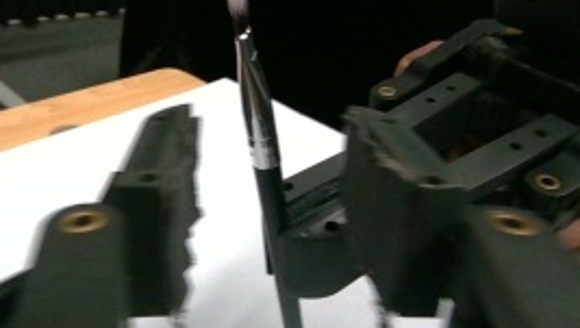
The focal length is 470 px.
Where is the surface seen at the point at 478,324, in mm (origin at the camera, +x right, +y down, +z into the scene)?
(27, 23, 74)

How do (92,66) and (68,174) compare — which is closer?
(68,174)

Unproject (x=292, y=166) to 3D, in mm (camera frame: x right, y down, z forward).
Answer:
(0, 2, 505)

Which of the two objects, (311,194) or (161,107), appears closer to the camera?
(311,194)

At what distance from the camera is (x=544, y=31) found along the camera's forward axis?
0.165 meters

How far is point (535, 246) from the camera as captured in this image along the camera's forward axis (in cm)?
7.1

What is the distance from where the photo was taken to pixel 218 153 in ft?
1.600

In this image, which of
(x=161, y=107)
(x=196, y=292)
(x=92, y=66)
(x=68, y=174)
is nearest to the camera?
(x=196, y=292)

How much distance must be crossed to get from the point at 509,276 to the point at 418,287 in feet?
0.068

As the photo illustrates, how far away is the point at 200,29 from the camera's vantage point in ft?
4.940

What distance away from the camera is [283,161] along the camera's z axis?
509 mm

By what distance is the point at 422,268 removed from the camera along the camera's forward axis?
0.269 ft

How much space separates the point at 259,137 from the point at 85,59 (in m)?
2.115

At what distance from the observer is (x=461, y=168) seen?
0.131 metres

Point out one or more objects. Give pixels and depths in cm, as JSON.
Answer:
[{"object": "brush", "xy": [259, 131], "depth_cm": 9.2}]

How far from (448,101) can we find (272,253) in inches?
3.23

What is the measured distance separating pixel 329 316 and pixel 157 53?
1.345 m

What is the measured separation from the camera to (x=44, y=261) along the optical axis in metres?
0.062
